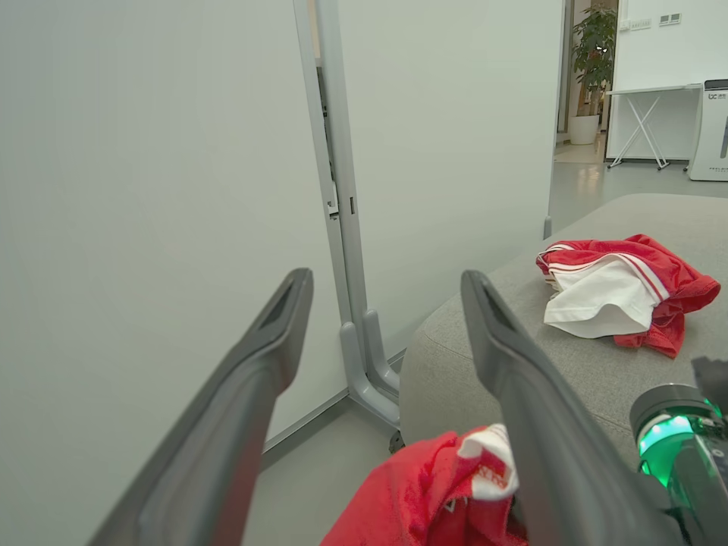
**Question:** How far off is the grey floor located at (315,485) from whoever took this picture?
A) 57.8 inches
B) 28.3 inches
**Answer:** B)

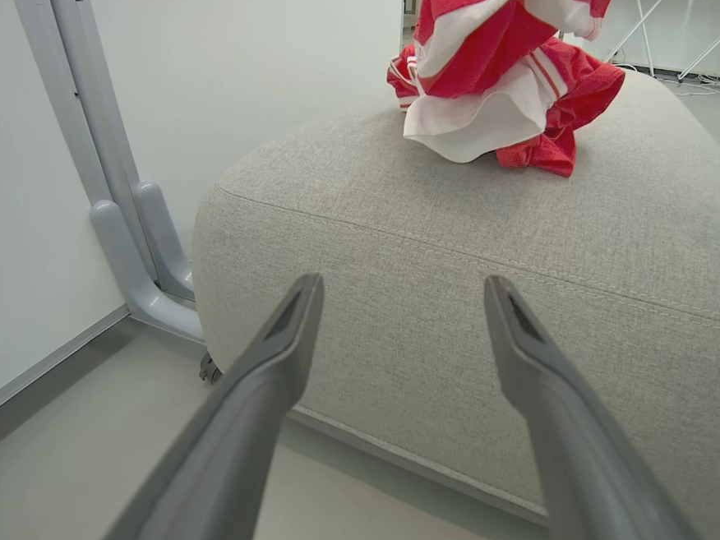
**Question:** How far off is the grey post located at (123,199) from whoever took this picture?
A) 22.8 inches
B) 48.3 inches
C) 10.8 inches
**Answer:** A)

